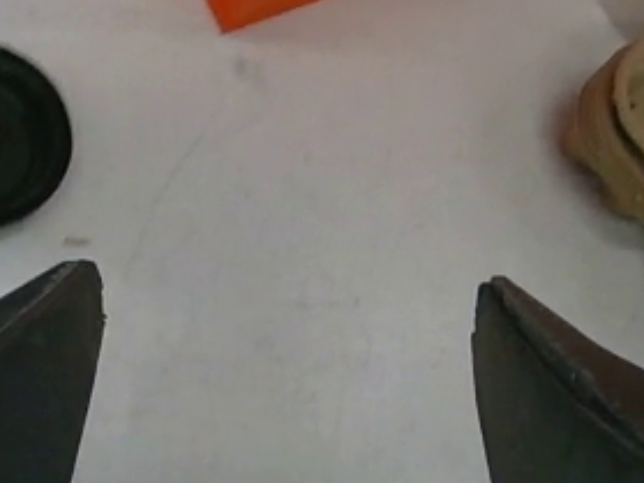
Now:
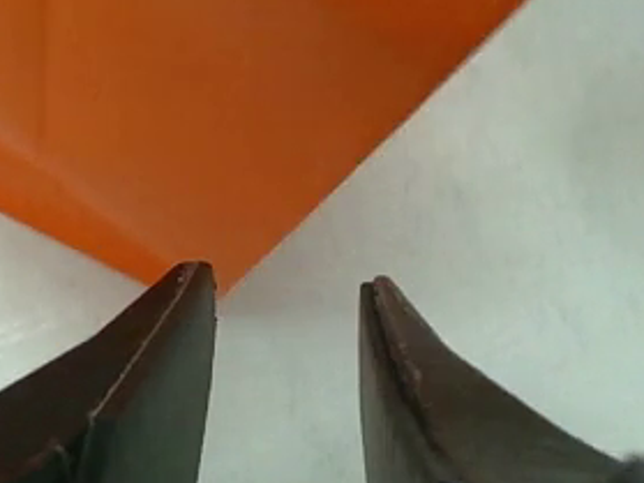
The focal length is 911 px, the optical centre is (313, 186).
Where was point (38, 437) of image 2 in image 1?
on the gripper
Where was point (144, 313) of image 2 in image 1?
on the gripper
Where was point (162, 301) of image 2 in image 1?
on the gripper
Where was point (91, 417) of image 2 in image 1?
on the gripper
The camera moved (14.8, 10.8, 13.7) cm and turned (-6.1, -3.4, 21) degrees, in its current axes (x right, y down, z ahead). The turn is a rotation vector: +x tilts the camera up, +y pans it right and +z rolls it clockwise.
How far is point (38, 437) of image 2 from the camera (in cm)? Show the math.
Match in image 1: it moves with the camera, so can't triangulate
Depth ≈ 7.9 cm
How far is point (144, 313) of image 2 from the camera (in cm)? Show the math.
Match in image 1: it moves with the camera, so can't triangulate
Depth ≈ 11.8 cm
